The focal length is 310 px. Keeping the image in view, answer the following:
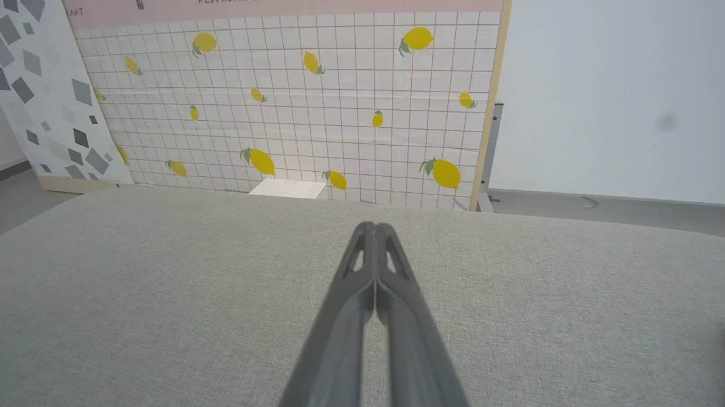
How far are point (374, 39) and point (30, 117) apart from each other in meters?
1.390

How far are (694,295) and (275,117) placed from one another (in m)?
0.950

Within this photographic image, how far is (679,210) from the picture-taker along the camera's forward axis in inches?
39.78

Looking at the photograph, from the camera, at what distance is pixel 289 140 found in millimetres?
982

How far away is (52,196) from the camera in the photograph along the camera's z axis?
135.1 centimetres

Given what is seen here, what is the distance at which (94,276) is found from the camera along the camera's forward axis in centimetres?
32.7

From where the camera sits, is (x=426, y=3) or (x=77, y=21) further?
(x=77, y=21)

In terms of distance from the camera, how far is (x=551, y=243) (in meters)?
0.365

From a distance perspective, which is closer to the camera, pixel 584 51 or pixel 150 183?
pixel 584 51

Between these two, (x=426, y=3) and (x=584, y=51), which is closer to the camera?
(x=426, y=3)

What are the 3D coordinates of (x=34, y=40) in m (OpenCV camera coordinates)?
(-1.103, -0.550, 0.991)

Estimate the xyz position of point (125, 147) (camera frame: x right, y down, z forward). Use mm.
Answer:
(-875, -209, 1141)

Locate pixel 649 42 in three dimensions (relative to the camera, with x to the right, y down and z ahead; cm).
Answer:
(77.8, -43.6, 81.4)

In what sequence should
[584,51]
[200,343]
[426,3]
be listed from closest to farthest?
[200,343]
[426,3]
[584,51]

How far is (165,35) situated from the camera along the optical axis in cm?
89.7

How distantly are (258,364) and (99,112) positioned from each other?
1.287 metres

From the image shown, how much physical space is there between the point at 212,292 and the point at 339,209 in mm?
198

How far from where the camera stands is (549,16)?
836mm

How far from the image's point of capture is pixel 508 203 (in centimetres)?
113.1

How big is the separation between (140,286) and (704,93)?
1.362 meters

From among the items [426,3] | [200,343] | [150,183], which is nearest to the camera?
[200,343]

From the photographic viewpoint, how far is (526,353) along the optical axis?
0.773ft

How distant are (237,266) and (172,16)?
2.940ft
